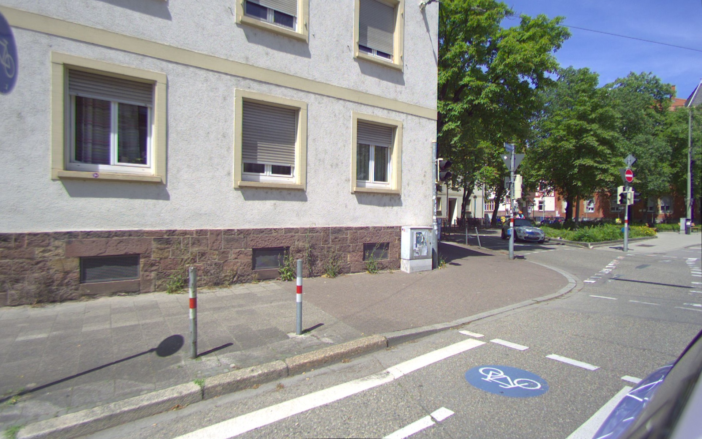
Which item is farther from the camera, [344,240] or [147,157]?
[344,240]

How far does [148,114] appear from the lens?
20.4 feet

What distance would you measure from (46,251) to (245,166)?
3.48 meters

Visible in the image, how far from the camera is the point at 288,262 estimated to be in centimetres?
740

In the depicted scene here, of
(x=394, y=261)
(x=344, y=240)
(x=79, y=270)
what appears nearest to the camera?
(x=79, y=270)

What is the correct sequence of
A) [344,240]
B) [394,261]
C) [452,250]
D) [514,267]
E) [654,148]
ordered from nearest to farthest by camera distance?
[344,240]
[394,261]
[514,267]
[452,250]
[654,148]

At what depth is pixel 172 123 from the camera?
6.28 m

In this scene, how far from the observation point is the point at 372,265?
843 centimetres

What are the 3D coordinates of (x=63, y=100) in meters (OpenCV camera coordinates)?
(-4.23, -1.65, 5.43)

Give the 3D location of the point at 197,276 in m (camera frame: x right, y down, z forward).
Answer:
(-2.66, 1.05, 6.47)

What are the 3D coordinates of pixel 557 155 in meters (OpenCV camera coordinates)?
(15.19, -4.12, 26.06)

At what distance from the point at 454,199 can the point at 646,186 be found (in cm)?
2072

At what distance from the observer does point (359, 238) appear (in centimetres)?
843

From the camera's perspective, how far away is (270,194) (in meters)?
7.29

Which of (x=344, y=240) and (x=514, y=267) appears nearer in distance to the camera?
(x=344, y=240)

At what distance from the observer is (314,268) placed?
7792mm

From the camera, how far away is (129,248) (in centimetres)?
589

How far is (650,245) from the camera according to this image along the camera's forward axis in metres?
19.5

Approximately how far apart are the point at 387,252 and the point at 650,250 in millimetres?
15673

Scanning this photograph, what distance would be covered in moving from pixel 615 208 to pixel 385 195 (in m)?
60.5

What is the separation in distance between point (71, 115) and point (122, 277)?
2.57 m

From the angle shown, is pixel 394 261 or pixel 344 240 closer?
pixel 344 240

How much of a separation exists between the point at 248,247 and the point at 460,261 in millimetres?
6708
